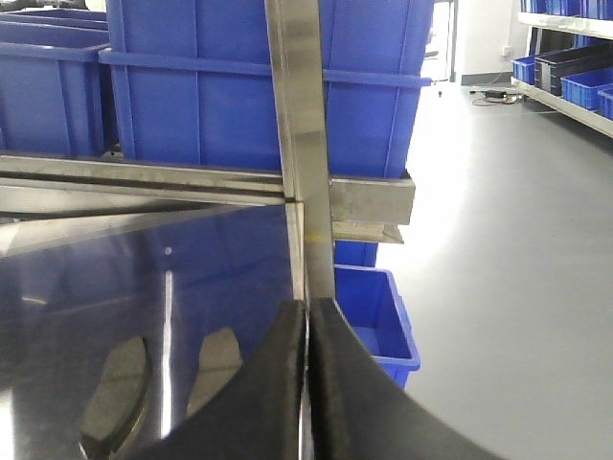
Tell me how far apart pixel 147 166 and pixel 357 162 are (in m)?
0.327

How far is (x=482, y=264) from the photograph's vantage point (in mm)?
2389

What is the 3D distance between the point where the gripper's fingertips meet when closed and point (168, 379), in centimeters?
27.9

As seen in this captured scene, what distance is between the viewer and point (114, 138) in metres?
0.784

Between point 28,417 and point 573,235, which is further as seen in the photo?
point 573,235

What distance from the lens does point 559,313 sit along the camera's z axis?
202.1cm

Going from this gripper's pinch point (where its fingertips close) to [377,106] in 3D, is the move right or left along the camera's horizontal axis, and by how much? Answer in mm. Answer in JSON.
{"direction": "right", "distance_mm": 109}

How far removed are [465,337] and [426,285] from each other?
379 mm

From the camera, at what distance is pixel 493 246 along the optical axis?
8.315ft

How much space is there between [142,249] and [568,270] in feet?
7.491

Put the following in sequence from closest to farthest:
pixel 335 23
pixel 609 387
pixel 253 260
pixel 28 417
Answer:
pixel 28 417 < pixel 253 260 < pixel 335 23 < pixel 609 387

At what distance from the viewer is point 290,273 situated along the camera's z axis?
0.498 m

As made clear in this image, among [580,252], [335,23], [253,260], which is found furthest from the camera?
[580,252]

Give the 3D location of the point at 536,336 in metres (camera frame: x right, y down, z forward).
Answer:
(0.915, 0.494, 1.900)

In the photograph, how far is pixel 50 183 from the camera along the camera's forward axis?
2.320ft

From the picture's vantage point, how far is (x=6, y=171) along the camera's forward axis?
0.726m

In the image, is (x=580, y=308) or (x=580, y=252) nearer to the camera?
(x=580, y=308)

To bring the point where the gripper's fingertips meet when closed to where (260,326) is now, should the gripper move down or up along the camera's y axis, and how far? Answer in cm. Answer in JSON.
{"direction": "down", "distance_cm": 6.9}

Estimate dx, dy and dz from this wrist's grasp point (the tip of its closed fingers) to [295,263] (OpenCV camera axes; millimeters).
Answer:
(-13, 24, 394)

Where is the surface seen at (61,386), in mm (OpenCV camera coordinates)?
(-187, 133, 363)

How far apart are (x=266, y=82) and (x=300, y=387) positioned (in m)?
0.651

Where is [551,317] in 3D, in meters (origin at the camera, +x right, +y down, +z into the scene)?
(1.025, 0.440, 2.004)

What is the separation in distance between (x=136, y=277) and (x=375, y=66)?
45.1 centimetres

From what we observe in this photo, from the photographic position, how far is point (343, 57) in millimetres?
701

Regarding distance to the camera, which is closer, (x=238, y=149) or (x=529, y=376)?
(x=238, y=149)

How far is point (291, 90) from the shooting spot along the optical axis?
609 millimetres

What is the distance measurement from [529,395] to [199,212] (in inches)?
57.67
